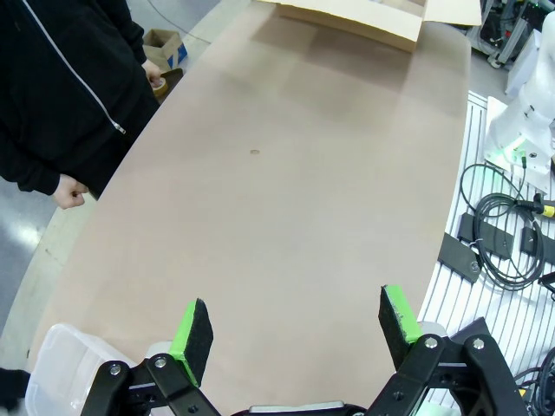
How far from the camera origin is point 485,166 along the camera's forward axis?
0.661 meters

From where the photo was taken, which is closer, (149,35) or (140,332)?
(140,332)

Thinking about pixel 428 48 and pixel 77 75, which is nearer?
pixel 77 75

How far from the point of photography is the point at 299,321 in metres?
0.444

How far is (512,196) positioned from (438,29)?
1.529 feet

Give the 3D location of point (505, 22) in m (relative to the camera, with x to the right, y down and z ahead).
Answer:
(1.562, -1.293, 1.430)

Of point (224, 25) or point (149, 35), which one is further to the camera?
point (224, 25)

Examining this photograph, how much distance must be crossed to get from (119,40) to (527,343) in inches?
45.60

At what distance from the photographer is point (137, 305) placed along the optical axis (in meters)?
0.464

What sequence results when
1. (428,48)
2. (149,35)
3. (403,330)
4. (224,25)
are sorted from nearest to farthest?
1. (403,330)
2. (428,48)
3. (149,35)
4. (224,25)

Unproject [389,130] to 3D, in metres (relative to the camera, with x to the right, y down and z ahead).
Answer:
(0.211, -0.150, 0.545)

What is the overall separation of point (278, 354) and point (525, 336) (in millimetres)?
583

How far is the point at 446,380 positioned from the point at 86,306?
560 mm

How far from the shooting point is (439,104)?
561 mm

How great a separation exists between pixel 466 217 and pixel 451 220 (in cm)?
4.0

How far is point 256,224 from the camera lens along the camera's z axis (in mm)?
501

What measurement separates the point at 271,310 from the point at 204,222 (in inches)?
7.11

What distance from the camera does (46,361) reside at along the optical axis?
0.346m

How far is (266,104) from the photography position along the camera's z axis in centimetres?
58.3

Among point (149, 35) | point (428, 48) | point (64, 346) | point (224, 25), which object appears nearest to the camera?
point (64, 346)

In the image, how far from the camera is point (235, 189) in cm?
52.4

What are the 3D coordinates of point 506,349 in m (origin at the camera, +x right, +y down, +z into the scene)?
(0.509, 0.307, 0.512)

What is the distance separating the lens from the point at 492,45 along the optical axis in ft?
5.282
